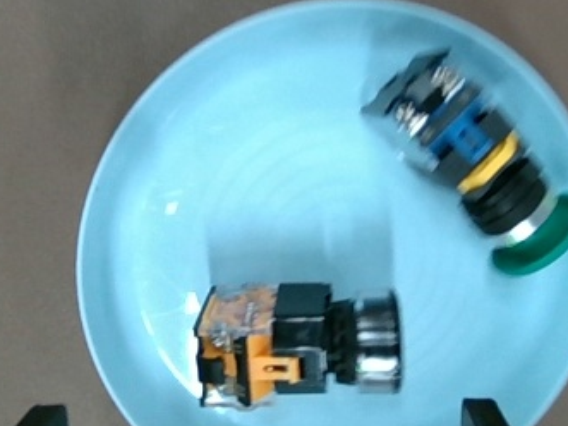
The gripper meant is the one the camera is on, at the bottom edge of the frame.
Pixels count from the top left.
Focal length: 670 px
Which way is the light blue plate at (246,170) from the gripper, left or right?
left

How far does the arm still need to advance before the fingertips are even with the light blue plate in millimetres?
78 millimetres

